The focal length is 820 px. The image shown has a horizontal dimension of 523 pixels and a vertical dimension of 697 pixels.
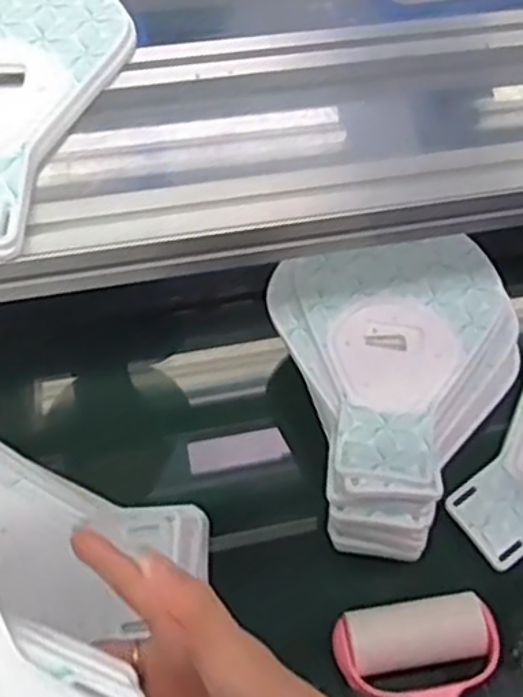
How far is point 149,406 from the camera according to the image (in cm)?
113.3

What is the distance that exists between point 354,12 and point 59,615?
2.281ft

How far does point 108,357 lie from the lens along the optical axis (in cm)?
111.5

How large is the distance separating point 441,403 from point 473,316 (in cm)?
8.5

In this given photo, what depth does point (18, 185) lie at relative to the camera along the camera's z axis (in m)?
0.484

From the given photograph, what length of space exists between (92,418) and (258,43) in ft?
2.098

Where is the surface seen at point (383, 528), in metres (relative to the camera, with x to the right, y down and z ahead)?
(0.091, 0.126, 0.630)

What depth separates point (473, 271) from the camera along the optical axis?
2.297ft

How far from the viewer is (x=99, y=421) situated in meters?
1.107

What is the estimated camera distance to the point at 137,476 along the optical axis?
1120 mm

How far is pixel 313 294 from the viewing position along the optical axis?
2.278 ft

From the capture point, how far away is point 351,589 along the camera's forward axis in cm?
72.7

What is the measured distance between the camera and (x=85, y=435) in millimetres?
1098

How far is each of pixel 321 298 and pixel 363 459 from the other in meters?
0.156

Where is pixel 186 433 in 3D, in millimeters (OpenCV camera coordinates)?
(-99, 106, 1150)

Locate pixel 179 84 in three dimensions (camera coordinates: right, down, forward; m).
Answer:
(-0.057, -0.185, 0.552)
